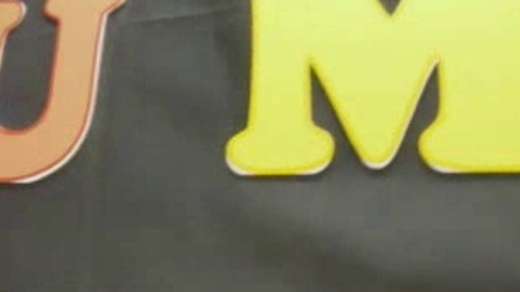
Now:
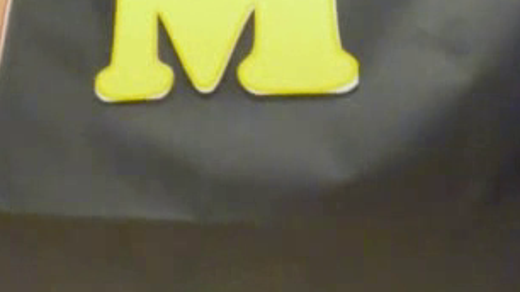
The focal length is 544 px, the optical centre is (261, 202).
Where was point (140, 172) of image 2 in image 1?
[293, 266]
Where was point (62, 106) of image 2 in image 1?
[177, 175]
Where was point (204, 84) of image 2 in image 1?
[376, 156]
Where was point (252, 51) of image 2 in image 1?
[437, 116]
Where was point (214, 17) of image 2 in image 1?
[386, 70]
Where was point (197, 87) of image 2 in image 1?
[366, 160]
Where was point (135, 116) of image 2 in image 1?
[281, 194]
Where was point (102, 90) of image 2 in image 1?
[237, 160]
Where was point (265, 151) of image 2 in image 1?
[455, 244]
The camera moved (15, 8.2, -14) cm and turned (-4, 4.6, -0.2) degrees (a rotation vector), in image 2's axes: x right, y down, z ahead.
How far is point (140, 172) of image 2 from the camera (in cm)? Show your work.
Match in image 1: (293, 266)
Lens distortion: too large to triangulate
Estimated depth ≈ 71.7 cm
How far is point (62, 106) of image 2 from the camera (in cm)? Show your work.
Match in image 1: (177, 175)
Lens distortion: too large to triangulate
Estimated depth ≈ 73.6 cm
